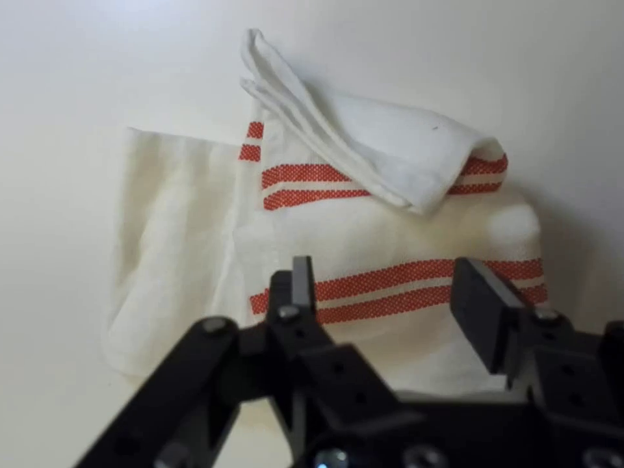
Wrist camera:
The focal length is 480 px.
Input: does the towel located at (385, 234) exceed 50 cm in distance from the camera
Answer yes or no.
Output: No.
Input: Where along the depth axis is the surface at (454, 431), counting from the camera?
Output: Depth: 8.9 cm.
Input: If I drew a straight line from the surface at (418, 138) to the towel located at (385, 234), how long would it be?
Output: Around 4.5 cm.
